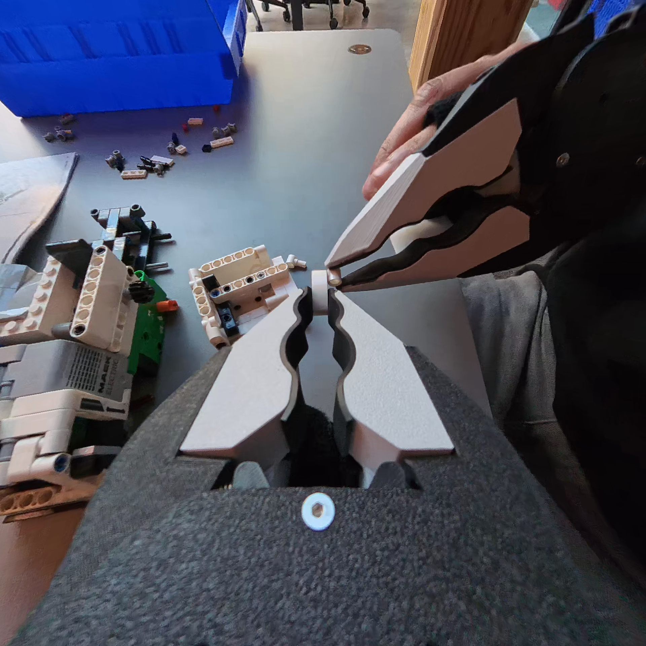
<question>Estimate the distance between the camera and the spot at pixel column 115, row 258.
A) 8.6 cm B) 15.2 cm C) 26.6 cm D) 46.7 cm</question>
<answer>B</answer>
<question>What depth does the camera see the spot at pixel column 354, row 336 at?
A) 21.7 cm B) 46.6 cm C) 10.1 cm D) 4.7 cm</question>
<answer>C</answer>
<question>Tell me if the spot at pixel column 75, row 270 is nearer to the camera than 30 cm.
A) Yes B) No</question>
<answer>A</answer>
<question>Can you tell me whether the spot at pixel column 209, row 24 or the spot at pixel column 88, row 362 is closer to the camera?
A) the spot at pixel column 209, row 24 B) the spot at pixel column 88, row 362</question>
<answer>B</answer>
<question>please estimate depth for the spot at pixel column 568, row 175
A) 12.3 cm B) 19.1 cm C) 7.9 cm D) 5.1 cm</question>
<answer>A</answer>
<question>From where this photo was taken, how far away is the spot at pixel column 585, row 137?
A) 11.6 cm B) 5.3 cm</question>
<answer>A</answer>
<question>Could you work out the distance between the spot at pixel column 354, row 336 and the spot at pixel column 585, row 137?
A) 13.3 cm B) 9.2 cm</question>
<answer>A</answer>
